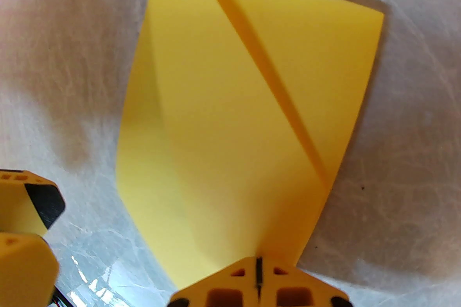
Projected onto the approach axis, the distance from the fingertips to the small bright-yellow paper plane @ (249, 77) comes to 2.8 centimeters.
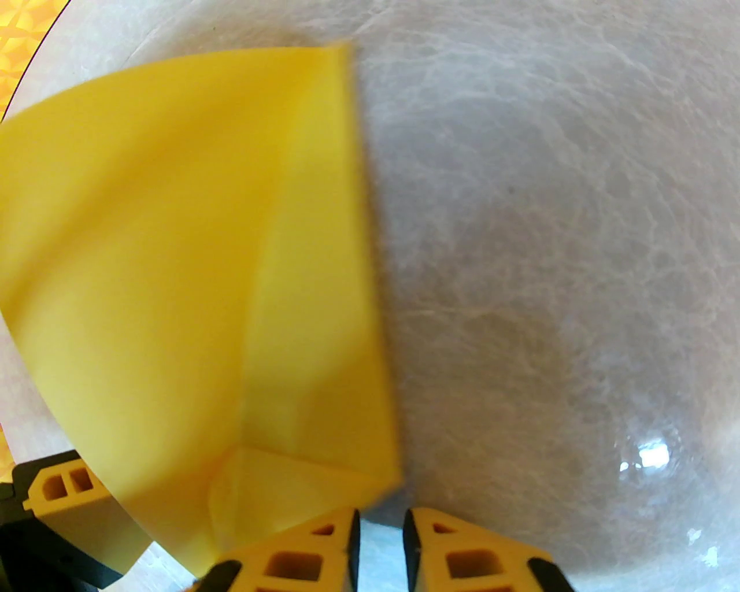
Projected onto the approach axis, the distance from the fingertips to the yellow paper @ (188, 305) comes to 2.0 centimeters.
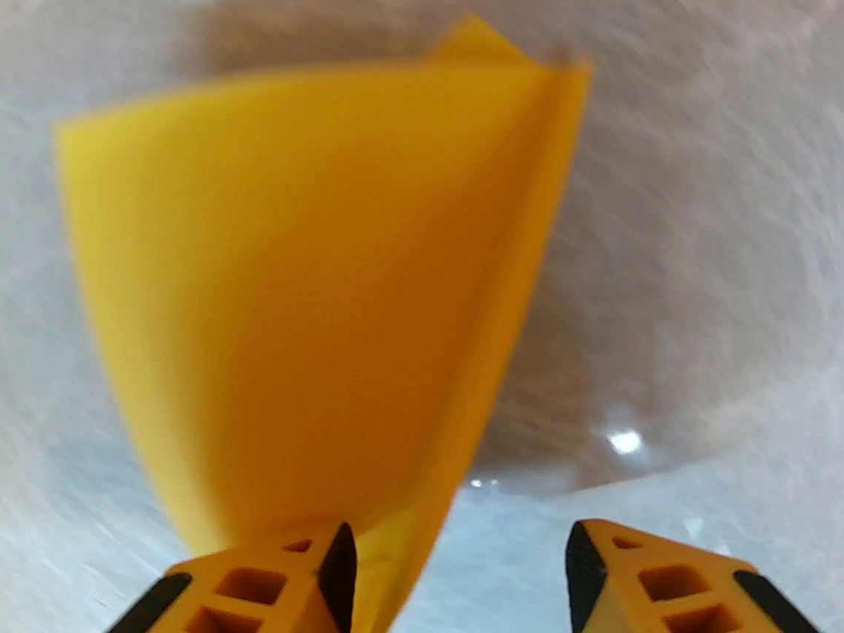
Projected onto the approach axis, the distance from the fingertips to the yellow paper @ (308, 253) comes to 2.0 centimeters.
